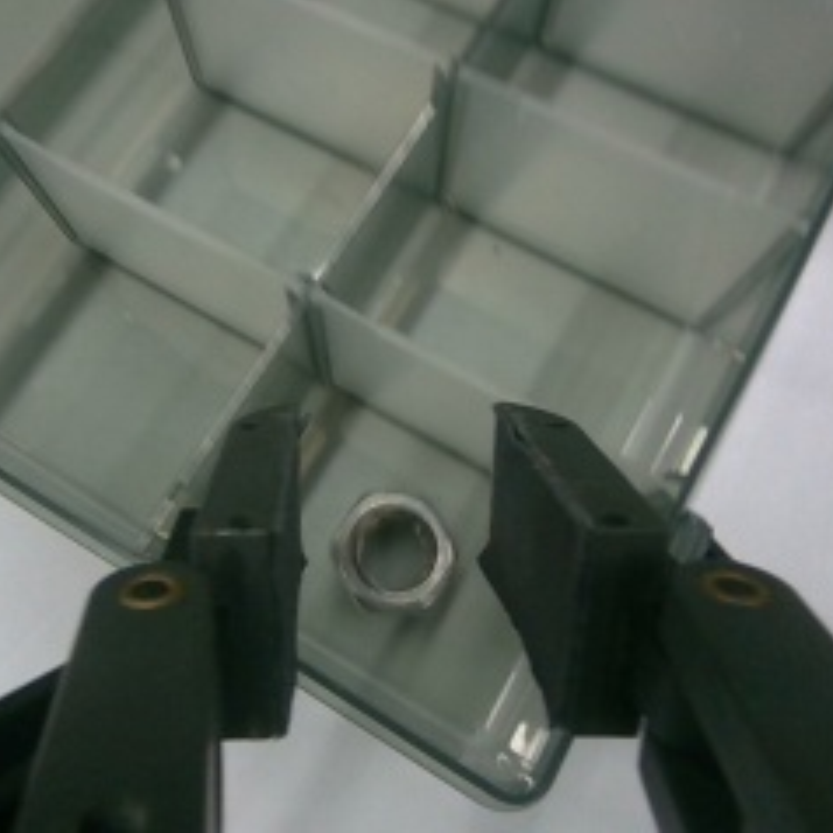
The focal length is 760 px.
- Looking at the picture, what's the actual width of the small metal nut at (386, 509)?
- Just about 0.9 inches.
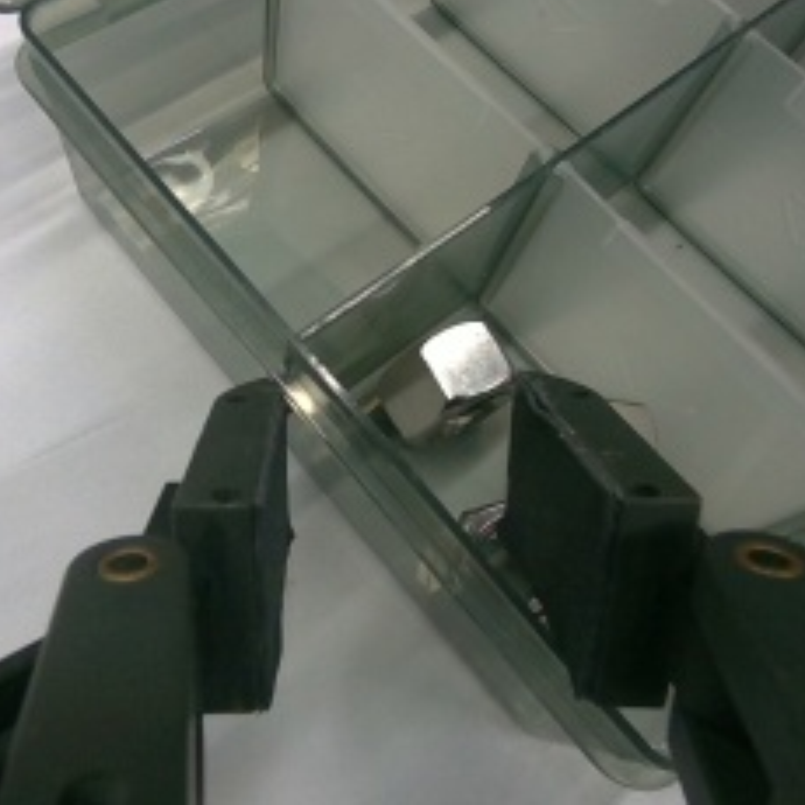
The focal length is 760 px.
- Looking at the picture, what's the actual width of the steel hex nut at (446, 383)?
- Just about 0.8 inches.
